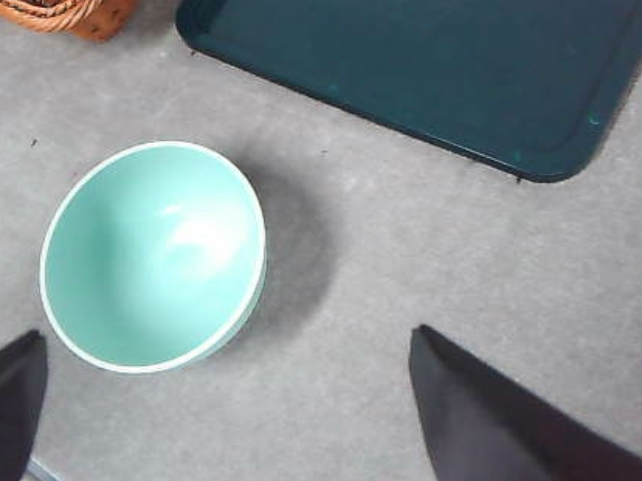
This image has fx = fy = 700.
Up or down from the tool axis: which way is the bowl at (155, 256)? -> down
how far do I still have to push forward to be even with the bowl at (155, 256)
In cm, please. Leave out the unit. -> 24.8
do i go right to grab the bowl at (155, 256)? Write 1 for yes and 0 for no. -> 0
